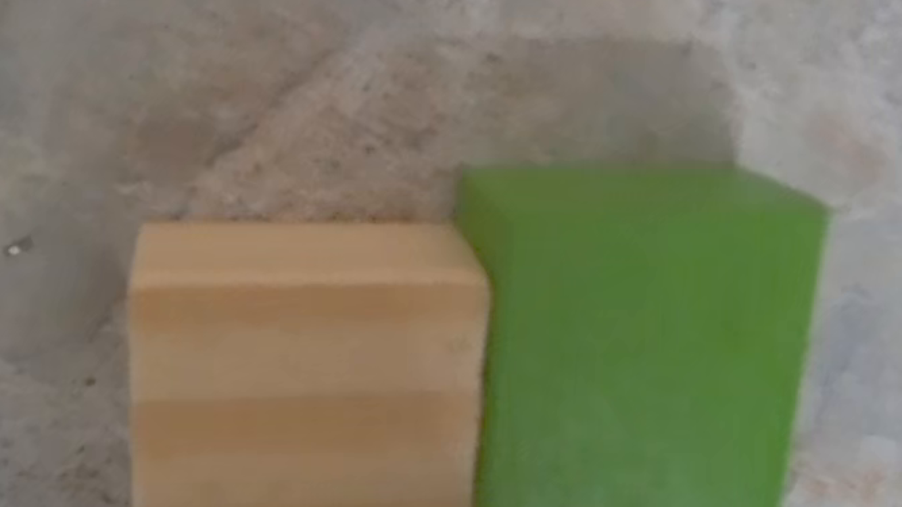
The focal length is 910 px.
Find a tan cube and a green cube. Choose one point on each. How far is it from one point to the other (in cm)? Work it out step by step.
Tan cube: pixel (310, 337), depth ≈ 7.6 cm
Green cube: pixel (625, 454), depth ≈ 8.2 cm
Offset in the image plane ≈ 3.0 cm
Depth offset = 8.2 − 7.6 = 0.6 cm
Distance = √(offset in the image plane² + depth offset²) = √(3.0² + 0.6²) = 3.1 cm
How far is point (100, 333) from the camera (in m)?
0.09
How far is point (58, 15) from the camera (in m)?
0.08
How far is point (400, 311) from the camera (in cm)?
7.7
